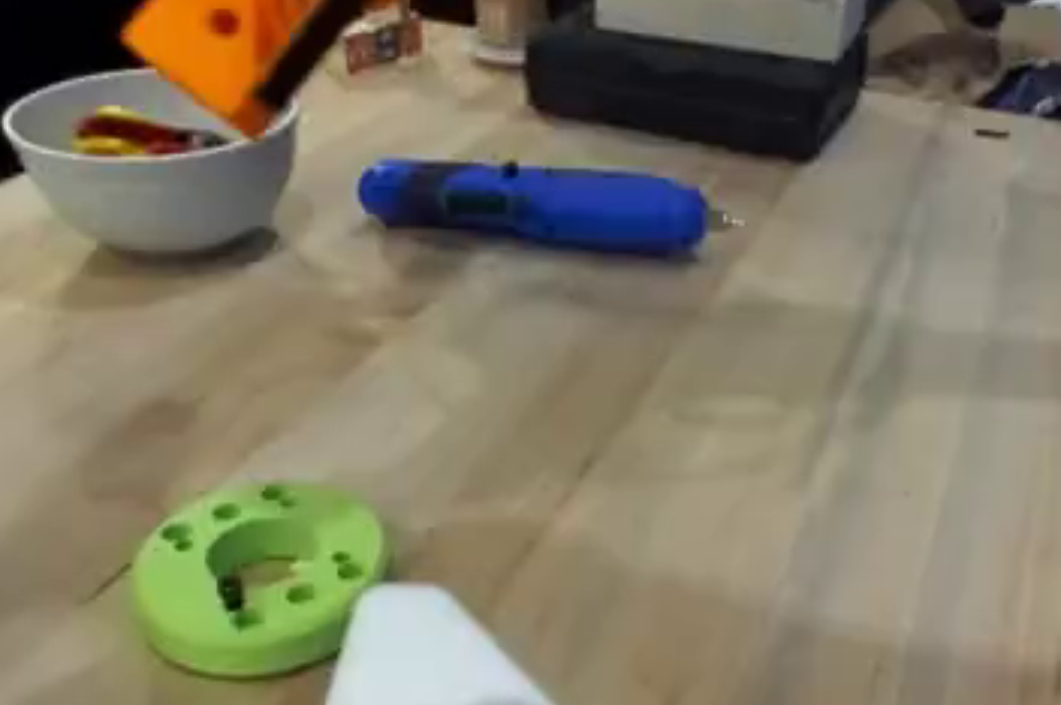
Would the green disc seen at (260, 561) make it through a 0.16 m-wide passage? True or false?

True.

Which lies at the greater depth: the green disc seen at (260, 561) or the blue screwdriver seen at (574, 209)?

The blue screwdriver.

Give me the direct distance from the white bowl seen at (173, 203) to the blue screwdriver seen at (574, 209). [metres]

About 0.213 m.

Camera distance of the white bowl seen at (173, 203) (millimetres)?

About 568 mm.

